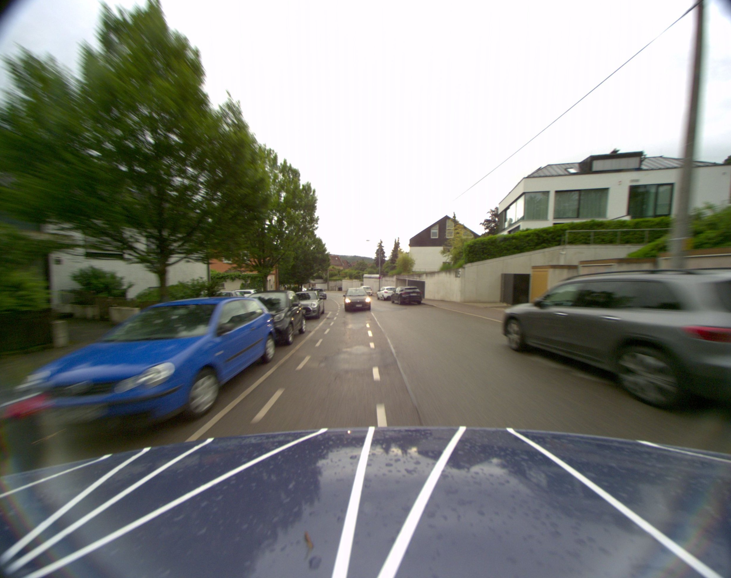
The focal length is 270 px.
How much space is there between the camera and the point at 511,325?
20.3ft

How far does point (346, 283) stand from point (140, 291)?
53744 mm

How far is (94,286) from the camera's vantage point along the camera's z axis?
1042 cm

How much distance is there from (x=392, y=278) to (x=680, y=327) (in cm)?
3668

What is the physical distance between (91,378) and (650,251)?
21.6 meters

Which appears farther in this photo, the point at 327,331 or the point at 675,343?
the point at 327,331

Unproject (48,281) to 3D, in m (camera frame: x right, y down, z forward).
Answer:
(-11.96, -0.27, 10.52)

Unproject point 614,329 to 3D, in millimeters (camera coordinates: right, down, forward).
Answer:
(3452, 557, 3612)

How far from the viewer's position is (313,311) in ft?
44.1

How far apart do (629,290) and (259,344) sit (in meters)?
6.08

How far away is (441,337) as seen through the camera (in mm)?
8480

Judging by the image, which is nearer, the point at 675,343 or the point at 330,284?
the point at 675,343

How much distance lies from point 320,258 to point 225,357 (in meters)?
32.8

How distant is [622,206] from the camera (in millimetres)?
22803

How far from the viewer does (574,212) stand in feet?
78.7

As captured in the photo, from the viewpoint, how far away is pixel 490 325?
1060 centimetres

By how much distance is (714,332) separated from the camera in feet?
8.77

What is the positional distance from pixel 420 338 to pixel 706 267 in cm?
886

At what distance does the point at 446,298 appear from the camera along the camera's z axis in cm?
2278

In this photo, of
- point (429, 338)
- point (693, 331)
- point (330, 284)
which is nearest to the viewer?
point (693, 331)

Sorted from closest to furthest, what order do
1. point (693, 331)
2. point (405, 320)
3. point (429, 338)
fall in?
point (693, 331), point (429, 338), point (405, 320)

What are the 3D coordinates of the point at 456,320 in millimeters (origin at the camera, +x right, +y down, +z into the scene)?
(4142, 1439, 12012)

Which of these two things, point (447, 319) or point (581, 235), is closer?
point (447, 319)
